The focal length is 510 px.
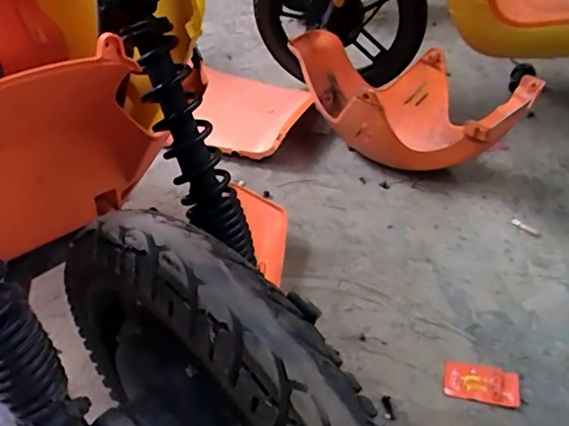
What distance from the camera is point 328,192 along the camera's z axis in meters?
0.960

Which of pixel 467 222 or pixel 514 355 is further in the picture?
pixel 467 222

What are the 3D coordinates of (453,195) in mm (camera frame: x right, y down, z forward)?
(305, -32, 923)

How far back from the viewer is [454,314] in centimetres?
72.9

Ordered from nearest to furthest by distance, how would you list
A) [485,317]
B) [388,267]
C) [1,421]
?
[1,421], [485,317], [388,267]

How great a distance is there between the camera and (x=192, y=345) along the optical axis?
29.5cm

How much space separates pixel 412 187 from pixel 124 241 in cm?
71.8

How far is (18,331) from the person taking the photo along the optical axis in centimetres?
34.7

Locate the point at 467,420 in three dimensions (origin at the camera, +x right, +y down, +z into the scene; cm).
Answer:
(21.9, 24.8, 61.1)

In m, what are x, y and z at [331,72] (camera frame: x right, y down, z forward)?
(0.095, -0.283, 1.025)

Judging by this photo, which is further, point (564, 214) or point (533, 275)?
point (564, 214)

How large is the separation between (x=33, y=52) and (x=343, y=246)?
52.8 cm

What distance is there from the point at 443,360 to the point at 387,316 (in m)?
0.099

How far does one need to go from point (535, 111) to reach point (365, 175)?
0.448 metres

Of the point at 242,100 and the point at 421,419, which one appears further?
the point at 242,100

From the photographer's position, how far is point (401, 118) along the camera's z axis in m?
1.031

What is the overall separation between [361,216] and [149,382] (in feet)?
1.901

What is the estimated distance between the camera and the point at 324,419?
264 millimetres

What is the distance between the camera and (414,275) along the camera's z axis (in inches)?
31.21

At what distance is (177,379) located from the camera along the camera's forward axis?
1.166ft

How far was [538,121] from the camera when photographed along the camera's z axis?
42.98 inches

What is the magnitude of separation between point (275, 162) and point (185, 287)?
791 mm

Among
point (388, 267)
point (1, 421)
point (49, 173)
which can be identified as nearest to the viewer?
point (1, 421)
